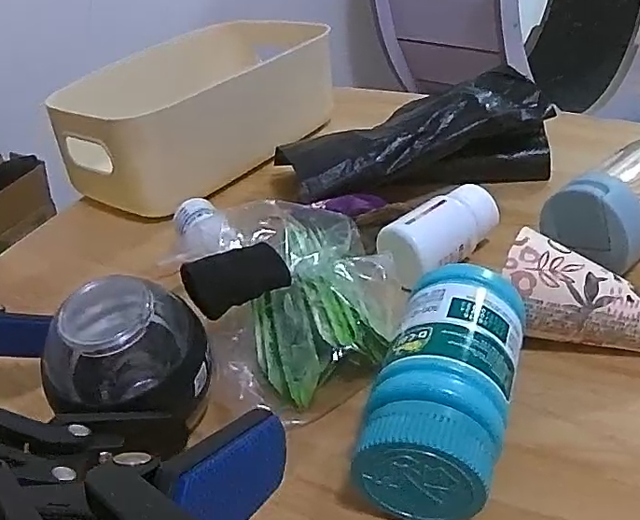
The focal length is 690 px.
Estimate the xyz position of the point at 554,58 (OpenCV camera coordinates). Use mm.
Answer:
(542, -485, 1540)

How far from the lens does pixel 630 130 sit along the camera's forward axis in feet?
1.421

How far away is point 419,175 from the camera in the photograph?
382mm

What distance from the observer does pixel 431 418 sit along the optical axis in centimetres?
19.7

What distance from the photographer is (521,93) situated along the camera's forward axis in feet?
1.228

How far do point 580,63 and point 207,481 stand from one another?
1.619m

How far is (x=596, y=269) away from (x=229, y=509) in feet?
0.640

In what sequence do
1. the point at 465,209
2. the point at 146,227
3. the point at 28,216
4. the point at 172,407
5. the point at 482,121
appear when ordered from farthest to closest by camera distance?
1. the point at 28,216
2. the point at 146,227
3. the point at 482,121
4. the point at 465,209
5. the point at 172,407

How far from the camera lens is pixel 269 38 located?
53.1cm

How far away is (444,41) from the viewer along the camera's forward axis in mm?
1160

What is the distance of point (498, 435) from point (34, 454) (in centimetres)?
14.4

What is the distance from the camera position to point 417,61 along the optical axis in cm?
124.9

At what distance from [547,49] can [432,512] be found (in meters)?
1.573

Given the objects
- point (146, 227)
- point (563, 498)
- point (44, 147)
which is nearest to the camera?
point (563, 498)

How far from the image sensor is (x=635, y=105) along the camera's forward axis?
1.560m

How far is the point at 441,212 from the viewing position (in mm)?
318

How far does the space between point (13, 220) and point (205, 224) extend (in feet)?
1.848

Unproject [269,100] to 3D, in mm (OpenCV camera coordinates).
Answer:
(-35, -102, 445)

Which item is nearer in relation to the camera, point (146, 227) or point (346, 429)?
point (346, 429)

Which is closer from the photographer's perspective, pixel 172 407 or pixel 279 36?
pixel 172 407

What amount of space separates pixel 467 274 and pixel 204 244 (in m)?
0.146

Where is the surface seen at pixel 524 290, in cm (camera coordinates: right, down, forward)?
(7.8, 1.2, 25.8)

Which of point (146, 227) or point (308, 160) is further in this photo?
point (146, 227)
